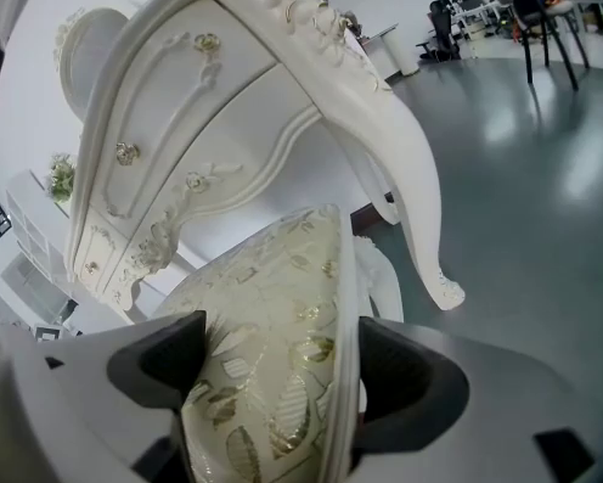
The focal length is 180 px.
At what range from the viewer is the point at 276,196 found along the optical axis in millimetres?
690

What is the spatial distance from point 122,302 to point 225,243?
0.529 meters

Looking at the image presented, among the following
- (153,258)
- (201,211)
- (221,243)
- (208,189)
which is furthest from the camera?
(221,243)

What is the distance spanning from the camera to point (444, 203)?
0.602 m

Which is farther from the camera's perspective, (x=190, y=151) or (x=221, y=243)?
(x=221, y=243)

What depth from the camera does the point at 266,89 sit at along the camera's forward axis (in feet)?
0.473

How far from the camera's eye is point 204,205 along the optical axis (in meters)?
0.214

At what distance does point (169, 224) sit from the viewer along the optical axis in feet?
0.788

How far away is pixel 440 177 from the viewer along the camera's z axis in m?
0.672

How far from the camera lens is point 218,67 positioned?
118mm

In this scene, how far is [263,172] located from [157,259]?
28.6 cm

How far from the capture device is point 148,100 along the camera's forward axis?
122 mm

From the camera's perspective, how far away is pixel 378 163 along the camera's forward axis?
0.648 ft

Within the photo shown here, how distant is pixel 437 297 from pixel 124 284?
78.8 centimetres

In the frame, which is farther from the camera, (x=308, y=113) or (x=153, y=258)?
(x=153, y=258)

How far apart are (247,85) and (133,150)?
0.523ft

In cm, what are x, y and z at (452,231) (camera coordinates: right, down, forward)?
(50.6, -2.4, 53.0)

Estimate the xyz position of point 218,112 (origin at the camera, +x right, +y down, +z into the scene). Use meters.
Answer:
(-0.079, -0.125, 0.143)

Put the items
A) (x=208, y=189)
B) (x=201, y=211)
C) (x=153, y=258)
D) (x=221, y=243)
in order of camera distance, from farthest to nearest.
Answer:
(x=221, y=243), (x=153, y=258), (x=201, y=211), (x=208, y=189)

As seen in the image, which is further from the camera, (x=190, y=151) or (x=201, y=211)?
(x=201, y=211)

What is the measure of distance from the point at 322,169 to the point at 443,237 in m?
0.478

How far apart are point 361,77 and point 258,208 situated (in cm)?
63.5

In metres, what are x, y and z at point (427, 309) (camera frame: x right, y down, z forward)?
(0.348, 0.190, 0.451)
